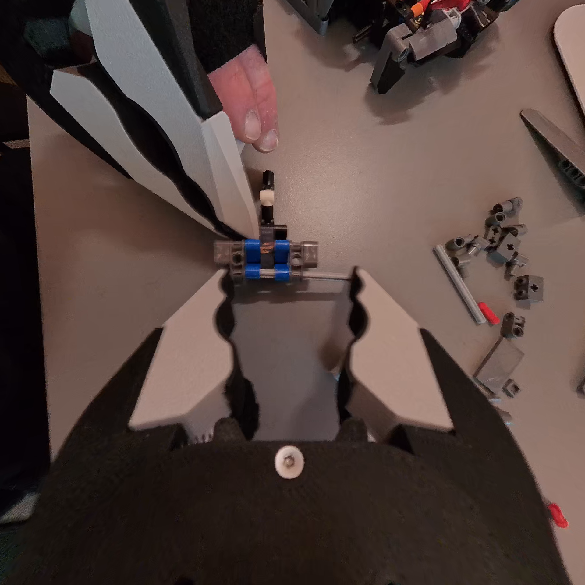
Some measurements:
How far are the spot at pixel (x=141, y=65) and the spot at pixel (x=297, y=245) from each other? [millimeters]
91 millimeters
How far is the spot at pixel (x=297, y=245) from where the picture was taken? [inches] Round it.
5 inches
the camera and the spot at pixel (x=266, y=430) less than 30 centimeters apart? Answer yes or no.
yes
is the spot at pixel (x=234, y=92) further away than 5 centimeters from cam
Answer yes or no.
yes
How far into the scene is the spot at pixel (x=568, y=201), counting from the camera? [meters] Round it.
0.17 meters
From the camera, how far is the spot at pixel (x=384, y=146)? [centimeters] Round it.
17 centimeters
